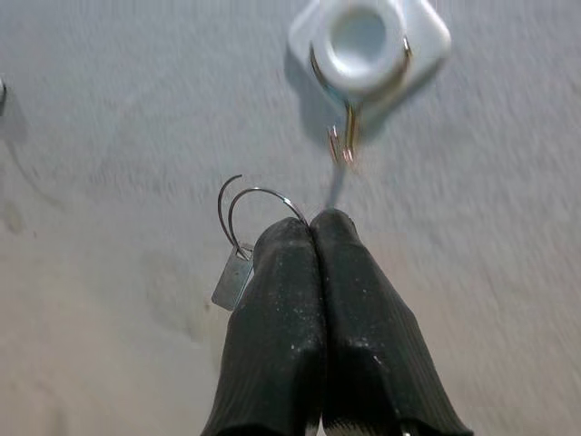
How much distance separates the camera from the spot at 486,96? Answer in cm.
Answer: 11 centimeters
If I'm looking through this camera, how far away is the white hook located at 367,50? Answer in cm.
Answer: 12 centimeters
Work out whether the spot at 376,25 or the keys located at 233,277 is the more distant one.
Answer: the keys located at 233,277
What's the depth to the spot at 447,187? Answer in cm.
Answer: 13 centimeters
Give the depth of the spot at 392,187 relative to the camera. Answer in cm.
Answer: 14 centimeters
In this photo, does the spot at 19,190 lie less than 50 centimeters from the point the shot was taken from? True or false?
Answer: true
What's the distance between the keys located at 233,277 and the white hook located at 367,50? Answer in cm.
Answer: 11 centimeters
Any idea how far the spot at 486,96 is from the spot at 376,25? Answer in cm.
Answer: 4 centimeters
